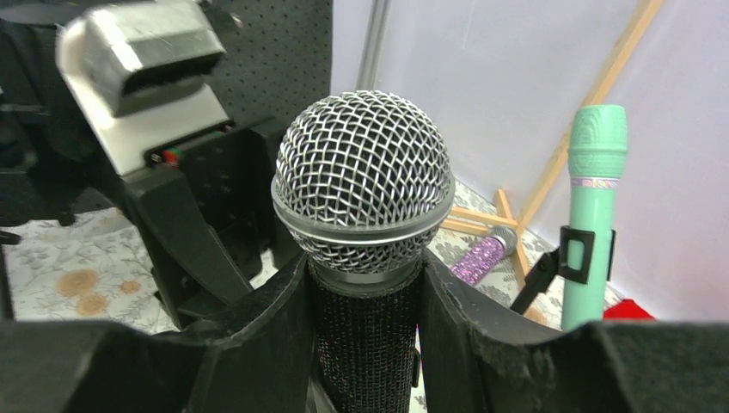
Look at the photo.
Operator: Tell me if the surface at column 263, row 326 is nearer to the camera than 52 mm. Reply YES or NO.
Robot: NO
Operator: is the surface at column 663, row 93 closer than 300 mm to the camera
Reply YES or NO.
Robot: NO
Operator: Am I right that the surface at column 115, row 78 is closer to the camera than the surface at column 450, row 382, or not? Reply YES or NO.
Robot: NO
